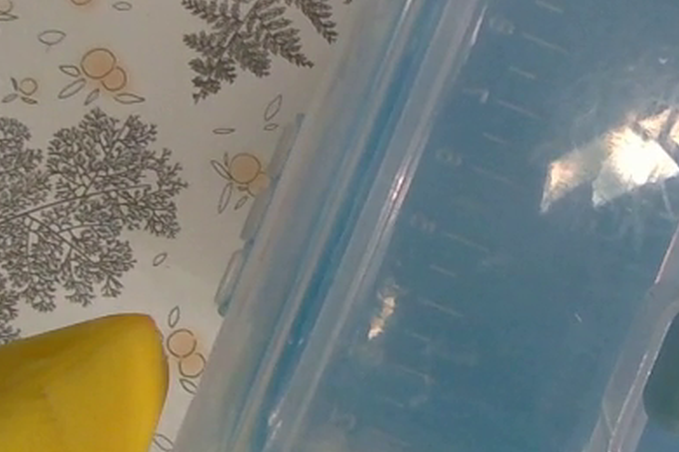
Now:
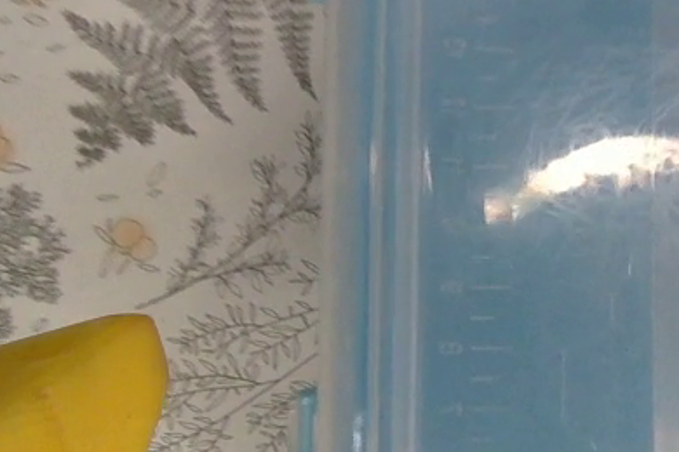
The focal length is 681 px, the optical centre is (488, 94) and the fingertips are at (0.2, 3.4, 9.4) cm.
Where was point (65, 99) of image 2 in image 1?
[179, 28]
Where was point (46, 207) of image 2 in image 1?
[163, 140]
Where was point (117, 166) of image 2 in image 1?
[232, 98]
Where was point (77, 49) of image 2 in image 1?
out of view
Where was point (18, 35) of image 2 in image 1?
out of view
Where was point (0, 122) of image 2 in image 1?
[116, 52]
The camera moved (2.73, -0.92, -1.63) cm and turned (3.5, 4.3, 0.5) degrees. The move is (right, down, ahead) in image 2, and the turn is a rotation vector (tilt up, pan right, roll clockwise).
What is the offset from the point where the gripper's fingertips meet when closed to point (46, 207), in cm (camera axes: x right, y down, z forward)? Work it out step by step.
Match in image 1: (163, 140)
Lens distortion: too large to triangulate
Estimated depth ~ 22.9 cm
Right of the camera ~ -15.1 cm
Down from the camera ~ 3.9 cm
From the fingertips = (right, down, depth) - fingertips = (-15.1, 3.9, 22.9) - (0.2, 3.4, 9.4) = (-15.3, 0.5, 13.5) cm
Would the fingertips close on that exact spot? no
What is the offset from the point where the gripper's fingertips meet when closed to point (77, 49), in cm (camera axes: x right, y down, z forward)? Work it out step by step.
Match in image 1: out of view, so can't triangulate
Estimated depth ~ 23.3 cm
Right of the camera ~ -14.2 cm
Down from the camera ~ -1.6 cm
From the fingertips = (right, down, depth) - fingertips = (-14.2, -1.6, 23.3) - (0.2, 3.4, 9.4) = (-14.4, -5.0, 13.9) cm
Would the fingertips close on that exact spot? no
